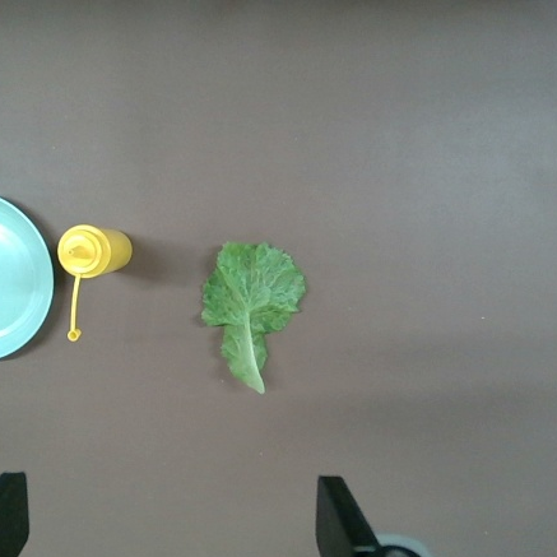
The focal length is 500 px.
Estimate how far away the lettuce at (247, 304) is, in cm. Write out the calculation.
Physical size ≈ 14.1 cm
Edges: (225, 358), (272, 246)
Size in the image = √((272 − 225)² + (358 − 246)²) = 121 px
Distance = focal length × physical size / size in the image = 500 × 14.1 / 121 = 58.3 cm
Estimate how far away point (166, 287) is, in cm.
58.6
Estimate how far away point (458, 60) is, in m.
0.547
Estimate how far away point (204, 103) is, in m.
0.556
